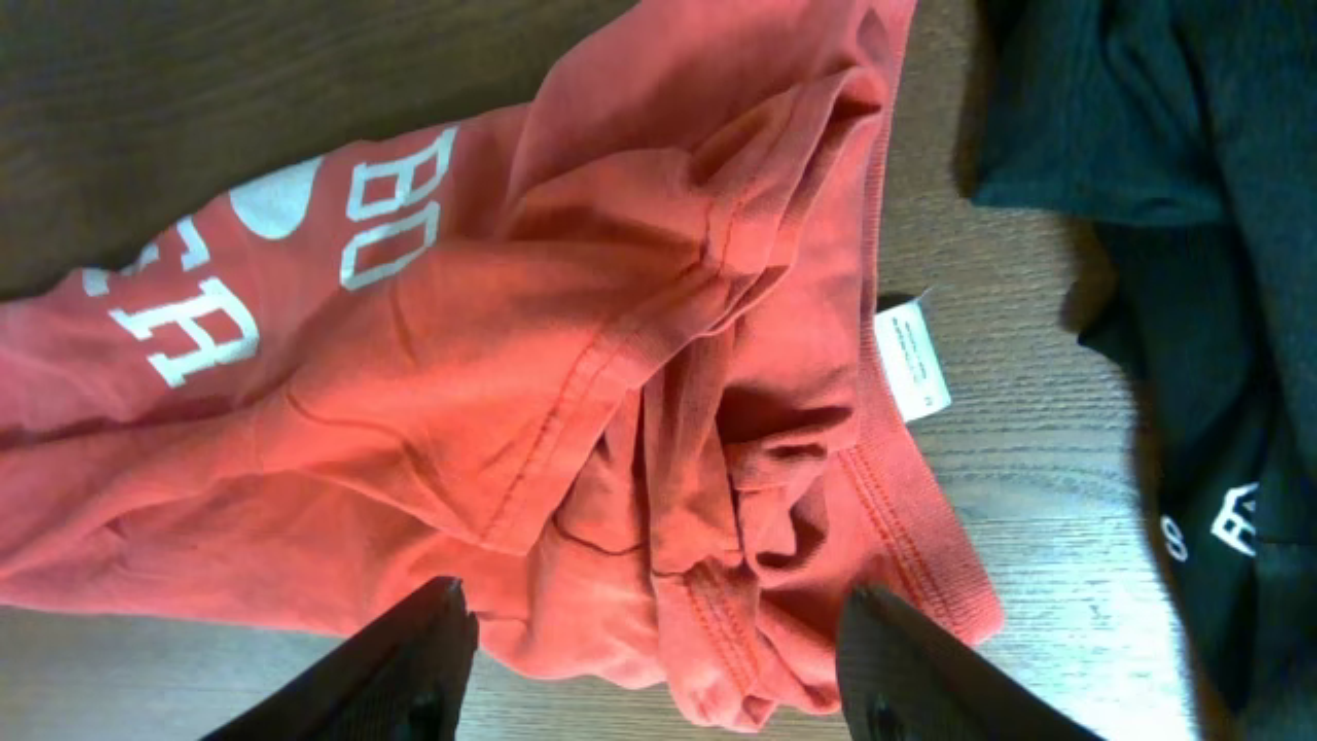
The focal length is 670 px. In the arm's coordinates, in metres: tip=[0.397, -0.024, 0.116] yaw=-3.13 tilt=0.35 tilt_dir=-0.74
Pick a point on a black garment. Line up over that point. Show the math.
Black garment: at (1149, 136)
Spot straight below the gripper: (733, 449)
Error right in the picture ≈ 0.091 m
Error up in the picture ≈ 0.076 m
Picture right, in the arm's axes = (cos(yaw), sin(yaw)) = (cos(-3.13), sin(-3.13)) = (-1.000, -0.012)
Picture up, in the arm's axes = (-sin(yaw), cos(yaw)) = (0.012, -1.000)
Move = error right × picture right + error up × picture up = 0.091 × (-1.000, -0.012) + 0.076 × (0.012, -1.000) = (-0.090, -0.077) m
Target = tip + move = (0.397, -0.024) + (-0.090, -0.077) = (0.307, -0.101) m
Distance to move = √((-0.090)² + (-0.077)²) = 0.118 m
Lined up to begin with (within 0.02 m)? 0.118 ≥ 0.02, so no
